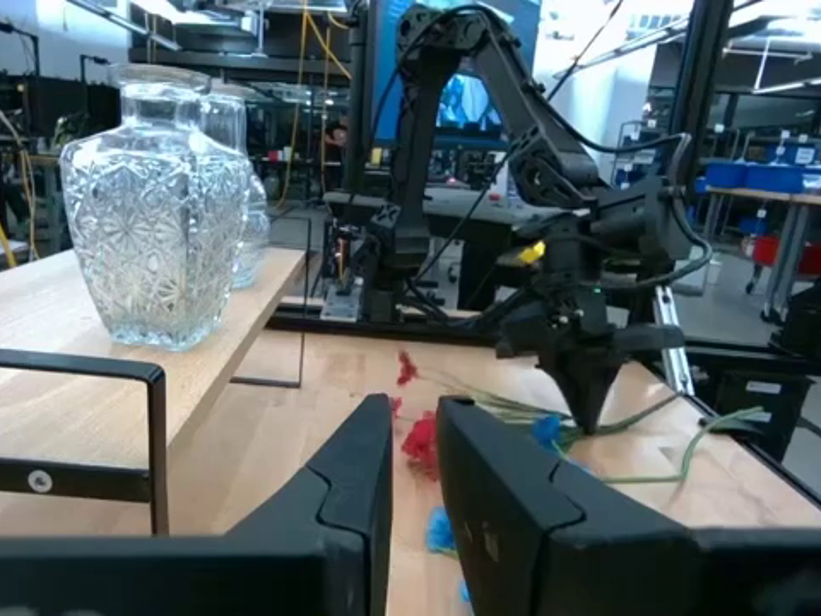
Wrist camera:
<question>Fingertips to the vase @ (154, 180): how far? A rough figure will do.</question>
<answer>about 19 centimeters</answer>
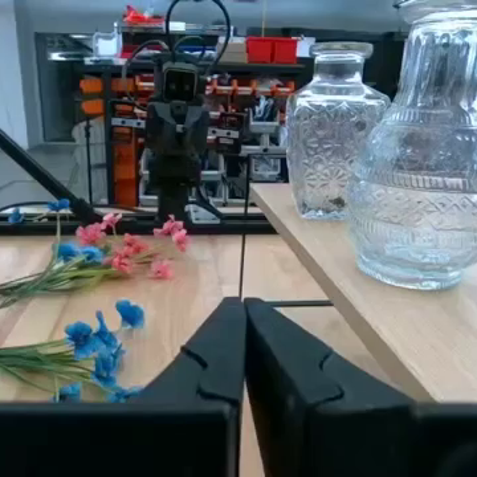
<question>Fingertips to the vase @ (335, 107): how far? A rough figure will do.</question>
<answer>about 24 centimeters</answer>
